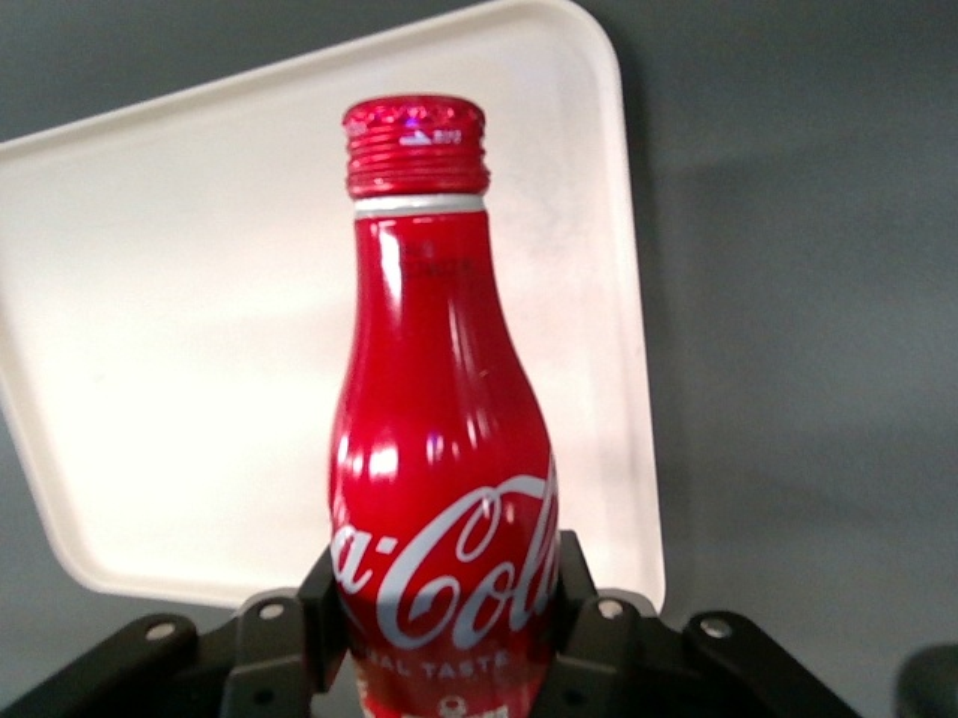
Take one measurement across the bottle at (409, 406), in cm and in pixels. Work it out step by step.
True size ≈ 4.0 cm
Endpoints: (337, 406), (539, 406)
Size in pixels = 539 − 337 = 202 px
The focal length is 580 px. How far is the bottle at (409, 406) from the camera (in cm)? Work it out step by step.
Depth = focal length × true size ÷ size in pixels = 580 × 4.0 ÷ 202 = 11.5 cm
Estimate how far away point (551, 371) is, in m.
0.241
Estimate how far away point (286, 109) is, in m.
0.250
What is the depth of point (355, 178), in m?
0.107
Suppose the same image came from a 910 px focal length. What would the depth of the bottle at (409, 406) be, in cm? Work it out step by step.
Depth = focal length × true size ÷ size in pixels = 910 × 4.0 ÷ 202 = 18.0 cm
